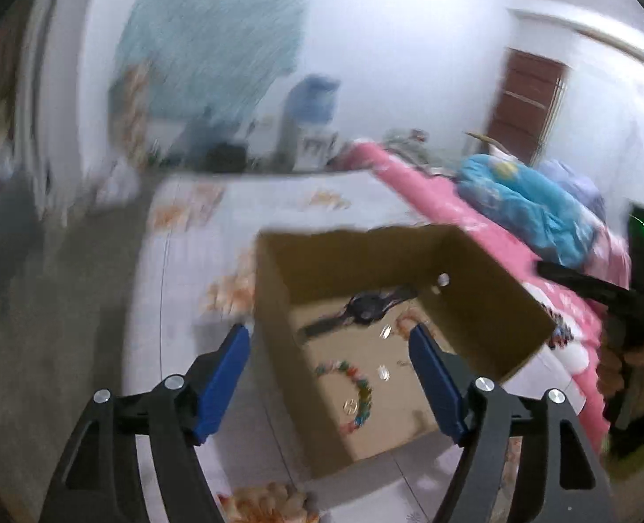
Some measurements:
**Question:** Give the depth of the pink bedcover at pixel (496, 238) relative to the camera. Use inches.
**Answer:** 22.4 in

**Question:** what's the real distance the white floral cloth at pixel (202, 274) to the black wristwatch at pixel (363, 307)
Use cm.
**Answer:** 21.7 cm

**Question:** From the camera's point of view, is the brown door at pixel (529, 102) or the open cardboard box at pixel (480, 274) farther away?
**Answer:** The brown door

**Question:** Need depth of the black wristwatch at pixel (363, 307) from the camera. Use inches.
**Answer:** 13.4 in

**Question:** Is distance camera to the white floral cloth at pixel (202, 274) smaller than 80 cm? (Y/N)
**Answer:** Y

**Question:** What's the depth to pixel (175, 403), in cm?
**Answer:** 6.4 cm

